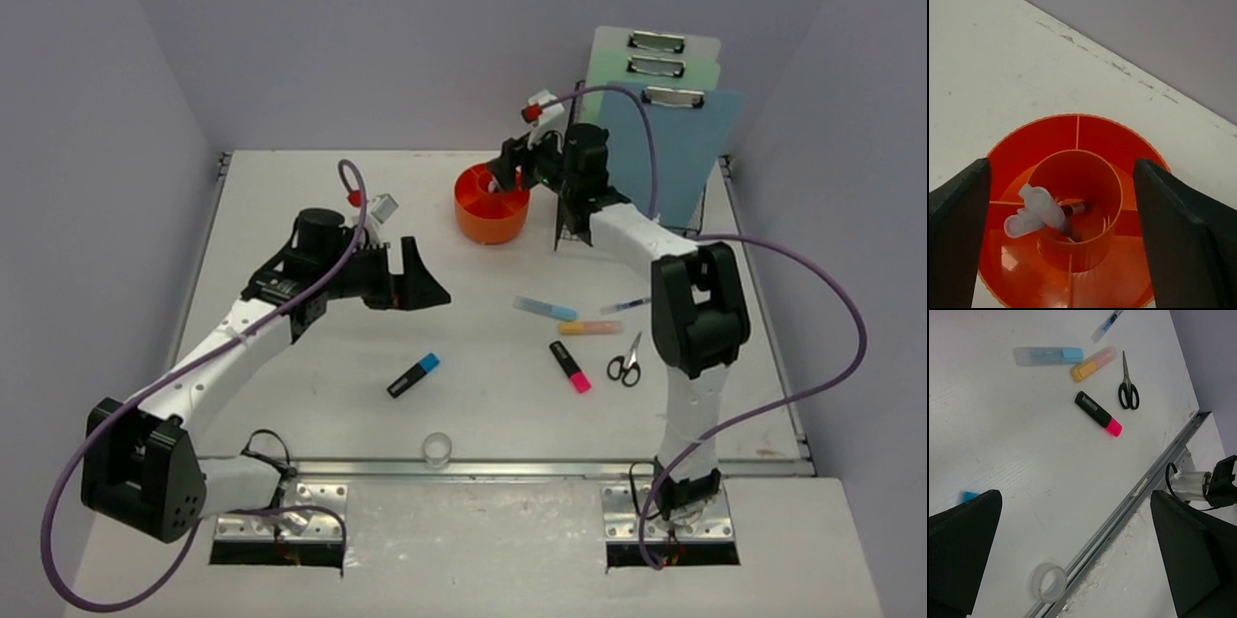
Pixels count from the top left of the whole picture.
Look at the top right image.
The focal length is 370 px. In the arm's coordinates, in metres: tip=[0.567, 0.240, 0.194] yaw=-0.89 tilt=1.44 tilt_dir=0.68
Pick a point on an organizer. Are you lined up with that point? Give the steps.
Organizer: pixel (1042, 279)
Going straight down, the gripper lands at: (1064, 234)
Error right in the image ≈ -0.016 m
Error up in the image ≈ -0.012 m
Image right, in the arm's axes = (cos(yaw), sin(yaw)) = (cos(-0.89), sin(-0.89)) = (0.629, -0.777)
Image up, in the arm's axes = (-sin(yaw), cos(yaw)) = (0.777, 0.629)
Move = error right × image right + error up × image up = -0.016 × (0.629, -0.777) + (-0.012) × (0.777, 0.629) = (-0.019, 0.005) m
Goal = tip + move = (0.567, 0.240) + (-0.019, 0.005) = (0.548, 0.245) m
Distance to move = √((-0.019)² + 0.005²) = 0.01965 m
Lined up (within 0.02 m)? 0.01965 < 0.02, so yes
